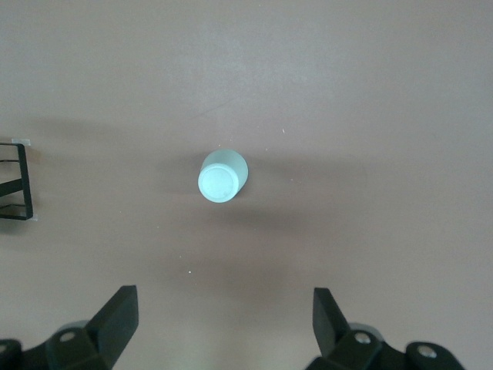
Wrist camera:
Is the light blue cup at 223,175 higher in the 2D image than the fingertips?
yes

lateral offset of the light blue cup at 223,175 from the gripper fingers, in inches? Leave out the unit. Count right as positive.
-0.8

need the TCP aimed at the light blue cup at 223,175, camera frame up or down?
up

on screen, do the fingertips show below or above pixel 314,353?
above

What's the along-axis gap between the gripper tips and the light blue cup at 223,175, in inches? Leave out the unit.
9.9

